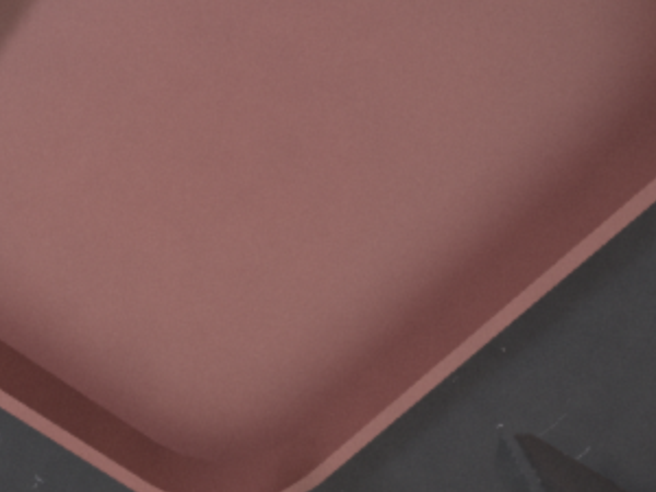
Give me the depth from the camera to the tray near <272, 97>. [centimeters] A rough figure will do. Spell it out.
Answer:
nineteen centimetres
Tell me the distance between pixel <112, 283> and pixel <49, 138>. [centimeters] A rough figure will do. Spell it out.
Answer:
five centimetres
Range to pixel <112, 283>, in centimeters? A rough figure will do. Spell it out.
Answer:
twenty centimetres
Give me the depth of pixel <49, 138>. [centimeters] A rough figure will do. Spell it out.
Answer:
nineteen centimetres
